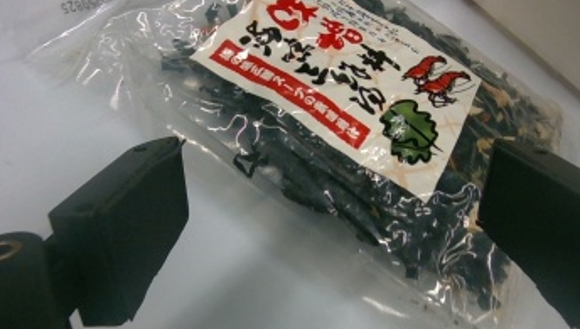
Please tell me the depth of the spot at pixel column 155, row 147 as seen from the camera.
3.7in
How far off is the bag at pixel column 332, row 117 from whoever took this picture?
6.1in
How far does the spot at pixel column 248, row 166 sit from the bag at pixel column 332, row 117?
1.6in
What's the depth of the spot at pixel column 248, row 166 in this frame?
5.7in
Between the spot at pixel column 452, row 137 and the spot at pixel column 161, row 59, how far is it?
5.3in
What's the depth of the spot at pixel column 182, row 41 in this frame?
6.7in
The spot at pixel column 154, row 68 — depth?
6.3in
